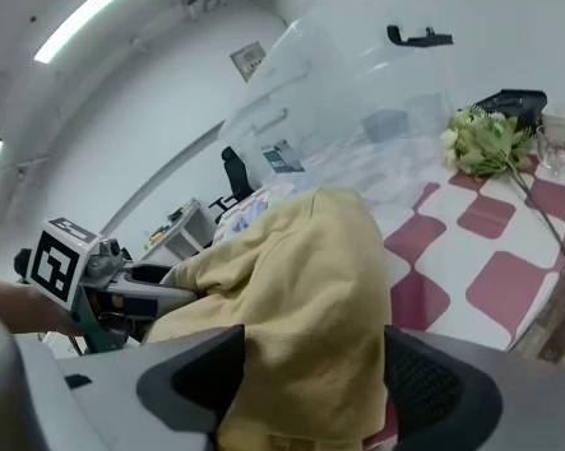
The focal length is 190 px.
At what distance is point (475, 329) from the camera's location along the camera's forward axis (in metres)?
0.106

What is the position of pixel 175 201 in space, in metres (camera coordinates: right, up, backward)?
(-1.654, 0.370, -2.841)

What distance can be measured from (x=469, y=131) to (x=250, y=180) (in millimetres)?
2899

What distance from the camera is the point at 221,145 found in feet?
8.772

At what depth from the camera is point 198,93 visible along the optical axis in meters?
2.275

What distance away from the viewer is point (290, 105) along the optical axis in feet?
0.877

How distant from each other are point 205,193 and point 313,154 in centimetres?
285.3

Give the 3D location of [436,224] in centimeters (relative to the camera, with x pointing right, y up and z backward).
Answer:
(21.4, 0.3, -21.8)

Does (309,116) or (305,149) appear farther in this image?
(305,149)

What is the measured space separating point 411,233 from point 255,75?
1.046 ft

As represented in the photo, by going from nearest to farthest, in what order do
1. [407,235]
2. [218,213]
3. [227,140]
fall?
[407,235] → [227,140] → [218,213]

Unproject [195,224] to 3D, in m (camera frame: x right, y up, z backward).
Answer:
(-1.398, 0.018, -3.036)

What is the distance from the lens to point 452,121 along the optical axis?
0.818ft

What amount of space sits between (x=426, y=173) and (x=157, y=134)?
122.36 inches

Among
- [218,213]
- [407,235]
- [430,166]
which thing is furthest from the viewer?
[218,213]

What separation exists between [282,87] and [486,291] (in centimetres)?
35.0

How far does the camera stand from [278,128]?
13.52 inches

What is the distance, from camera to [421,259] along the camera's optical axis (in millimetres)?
196

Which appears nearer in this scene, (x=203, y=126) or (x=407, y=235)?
(x=407, y=235)

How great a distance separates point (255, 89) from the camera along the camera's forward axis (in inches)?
10.85

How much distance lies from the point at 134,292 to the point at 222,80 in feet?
9.802

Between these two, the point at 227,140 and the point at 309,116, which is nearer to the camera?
the point at 309,116

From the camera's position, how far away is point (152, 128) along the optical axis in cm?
231.5
